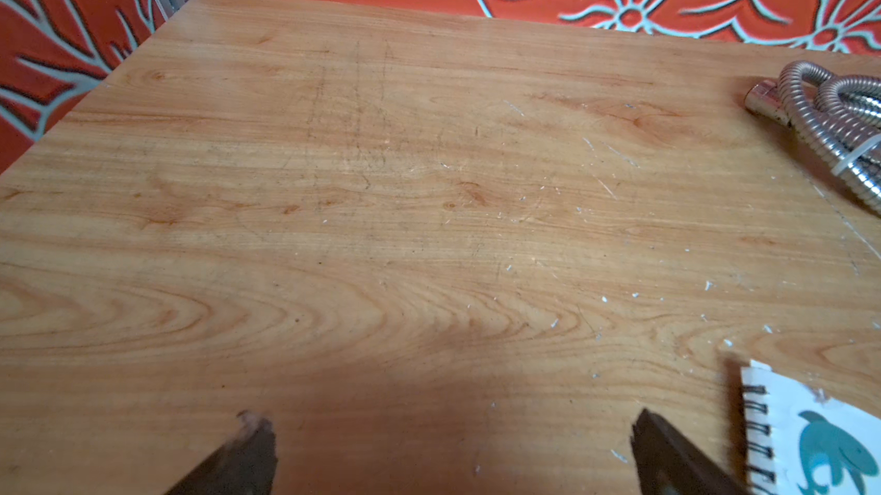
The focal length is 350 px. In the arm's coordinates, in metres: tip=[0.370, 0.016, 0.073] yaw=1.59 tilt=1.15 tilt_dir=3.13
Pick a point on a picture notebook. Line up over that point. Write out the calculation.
Picture notebook: at (847, 473)
Going straight down, the gripper lands at: (434, 467)
Gap right in the image ≈ 0.165 m
Gap up in the image ≈ -0.003 m
Image right, in the arm's axes = (cos(yaw), sin(yaw)) = (cos(1.59), sin(1.59)) = (-0.019, 1.000)
Image up, in the arm's axes = (-sin(yaw), cos(yaw)) = (-1.000, -0.019)
Move = gap right * image right + gap up * image up = 0.165 * (-0.019, 1.000) + (-0.003) * (-1.000, -0.019) = (0.000, 0.165) m
New position = tip + move = (0.370, 0.016) + (0.000, 0.165) = (0.370, 0.181) m
Length of the move = sqrt(0.000^2 + 0.165^2) = 0.165 m
Lined up already (within 0.02 m)? 0.165 >= 0.02, so no
